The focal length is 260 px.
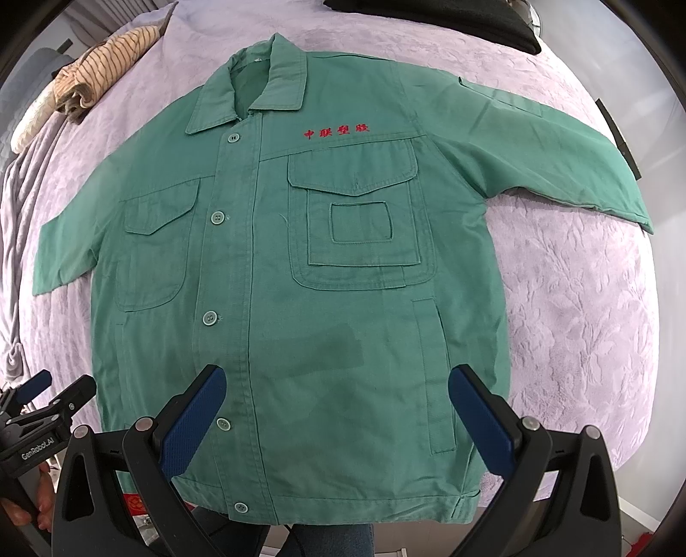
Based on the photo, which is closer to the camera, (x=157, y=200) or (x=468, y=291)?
(x=468, y=291)

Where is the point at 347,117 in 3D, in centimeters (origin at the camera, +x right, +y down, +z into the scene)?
(1.1, -20.1, 25.6)

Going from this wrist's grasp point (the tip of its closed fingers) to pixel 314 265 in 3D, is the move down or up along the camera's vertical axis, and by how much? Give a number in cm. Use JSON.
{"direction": "up", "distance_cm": 6.0}

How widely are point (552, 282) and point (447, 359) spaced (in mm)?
157

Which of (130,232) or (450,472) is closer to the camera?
(450,472)

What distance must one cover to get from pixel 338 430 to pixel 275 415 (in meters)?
0.059

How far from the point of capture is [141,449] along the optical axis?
4.9 centimetres

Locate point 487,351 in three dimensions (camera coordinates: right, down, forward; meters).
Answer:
(0.136, 0.055, 0.209)

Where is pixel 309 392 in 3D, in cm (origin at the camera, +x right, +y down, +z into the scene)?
(-2.5, 8.8, 21.6)

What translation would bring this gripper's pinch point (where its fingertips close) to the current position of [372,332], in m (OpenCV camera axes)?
(0.028, -0.001, 0.094)

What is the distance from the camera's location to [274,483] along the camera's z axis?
0.682ft

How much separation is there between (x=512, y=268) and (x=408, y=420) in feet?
0.600

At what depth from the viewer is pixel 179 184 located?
26.9 cm

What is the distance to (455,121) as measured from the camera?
245 millimetres

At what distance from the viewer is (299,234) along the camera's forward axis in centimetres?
24.8

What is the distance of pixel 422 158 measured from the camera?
245 millimetres

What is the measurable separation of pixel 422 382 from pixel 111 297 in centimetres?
39.3

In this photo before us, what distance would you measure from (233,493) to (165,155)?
438 mm

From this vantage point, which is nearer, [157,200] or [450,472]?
[450,472]

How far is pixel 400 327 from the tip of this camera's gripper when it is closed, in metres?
0.107

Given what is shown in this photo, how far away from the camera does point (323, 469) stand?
8.16 inches

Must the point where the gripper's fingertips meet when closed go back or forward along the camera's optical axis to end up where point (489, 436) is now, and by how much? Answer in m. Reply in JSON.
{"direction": "back", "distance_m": 0.062}

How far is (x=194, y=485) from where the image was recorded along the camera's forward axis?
0.676 feet

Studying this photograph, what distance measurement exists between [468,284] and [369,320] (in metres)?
0.099

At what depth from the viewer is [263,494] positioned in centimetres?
20.6
